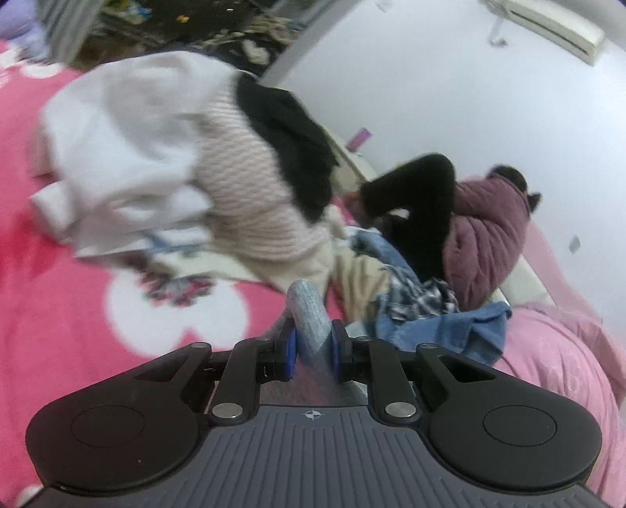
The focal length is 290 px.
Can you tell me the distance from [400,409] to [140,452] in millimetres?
60

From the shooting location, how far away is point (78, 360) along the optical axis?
0.584 feet

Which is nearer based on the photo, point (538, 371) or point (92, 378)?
point (92, 378)

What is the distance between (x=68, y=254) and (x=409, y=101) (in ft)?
5.84

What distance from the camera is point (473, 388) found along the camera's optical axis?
0.210ft

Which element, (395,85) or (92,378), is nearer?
(92,378)

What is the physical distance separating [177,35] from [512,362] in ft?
9.72

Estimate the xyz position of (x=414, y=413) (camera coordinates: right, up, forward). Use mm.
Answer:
(24, -37, 60)

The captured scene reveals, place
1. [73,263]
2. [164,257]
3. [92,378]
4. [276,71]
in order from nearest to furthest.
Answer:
[92,378], [73,263], [164,257], [276,71]

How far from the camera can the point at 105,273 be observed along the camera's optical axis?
25.1 cm

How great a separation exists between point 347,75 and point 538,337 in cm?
165.3

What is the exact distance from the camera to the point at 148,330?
0.25 metres

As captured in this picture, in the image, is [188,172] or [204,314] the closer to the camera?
[188,172]

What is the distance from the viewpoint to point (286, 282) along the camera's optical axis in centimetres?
44.9

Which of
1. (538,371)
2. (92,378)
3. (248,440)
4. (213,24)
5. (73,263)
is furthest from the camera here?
(213,24)

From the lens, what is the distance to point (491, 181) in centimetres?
88.0

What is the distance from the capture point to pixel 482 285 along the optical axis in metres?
0.78

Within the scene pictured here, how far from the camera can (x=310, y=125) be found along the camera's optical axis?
0.44 meters

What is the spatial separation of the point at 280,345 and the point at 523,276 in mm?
1399

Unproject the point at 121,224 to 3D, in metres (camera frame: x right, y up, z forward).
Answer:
(-0.188, 0.033, 0.241)

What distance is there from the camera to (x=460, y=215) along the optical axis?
0.89 metres

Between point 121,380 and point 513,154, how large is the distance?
1.66 metres

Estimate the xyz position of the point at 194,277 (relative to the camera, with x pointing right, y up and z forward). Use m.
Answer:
(-0.148, -0.024, 0.343)
